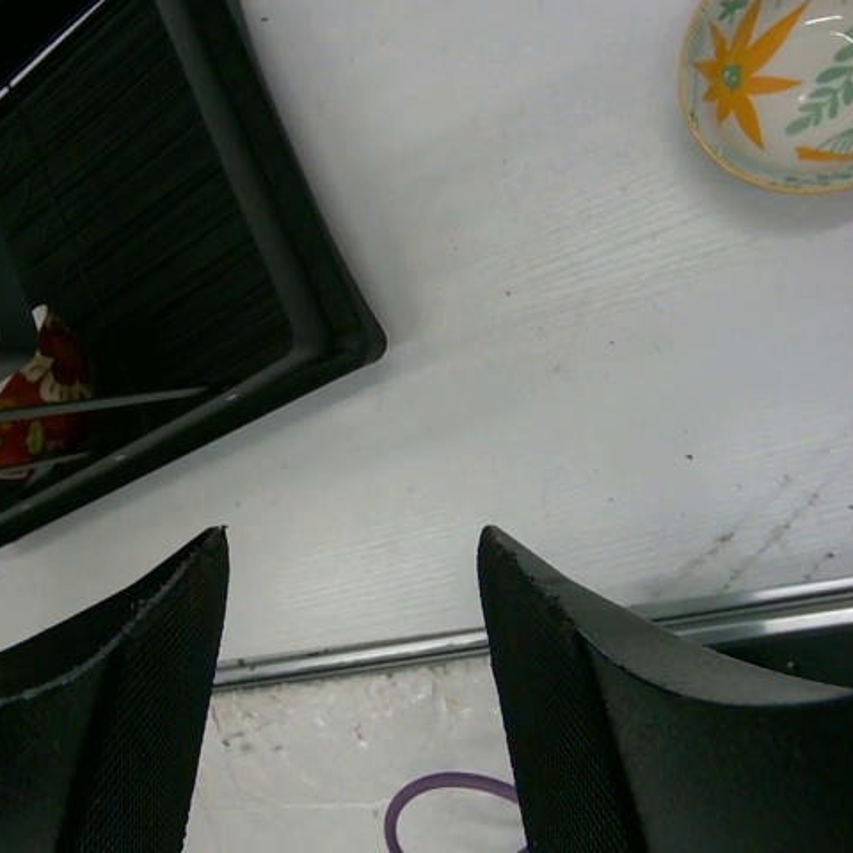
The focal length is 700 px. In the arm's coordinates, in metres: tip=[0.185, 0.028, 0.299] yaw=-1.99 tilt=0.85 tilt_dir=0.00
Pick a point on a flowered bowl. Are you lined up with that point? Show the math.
Flowered bowl: pixel (795, 89)
Going straight down, the gripper lands at: (568, 415)
Offset right in the image ≈ 0.105 m
Offset up in the image ≈ 0.165 m
Image right, in the arm's axes = (cos(yaw), sin(yaw)) = (cos(-1.99), sin(-1.99)) = (-0.407, -0.913)
Image up, in the arm's axes = (-sin(yaw), cos(yaw)) = (0.913, -0.407)
Move = offset right × image right + offset up × image up = 0.105 × (-0.407, -0.913) + 0.165 × (0.913, -0.407) = (0.108, -0.163) m
Goal = tip + move = (0.185, 0.028) + (0.108, -0.163) = (0.293, -0.135) m
Distance to move = √(0.108² + (-0.163)²) = 0.196 m
Lined up (within 0.02 m)? 0.196 ≥ 0.02, so no
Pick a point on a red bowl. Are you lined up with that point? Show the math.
Red bowl: pixel (59, 374)
Going straight down, the gripper lands at: (568, 415)
Offset right in the image ≈ -0.284 m
Offset up in the image ≈ 0.022 m
Image right, in the arm's axes = (cos(yaw), sin(yaw)) = (cos(-1.99), sin(-1.99)) = (-0.407, -0.913)
Image up, in the arm's axes = (-sin(yaw), cos(yaw)) = (0.913, -0.407)
Move = offset right × image right + offset up × image up = -0.284 × (-0.407, -0.913) + 0.022 × (0.913, -0.407) = (0.136, 0.250) m
Goal = tip + move = (0.185, 0.028) + (0.136, 0.250) = (0.321, 0.278) m
Distance to move = √(0.136² + 0.250²) = 0.285 m
Lined up (within 0.02 m)? 0.285 ≥ 0.02, so no
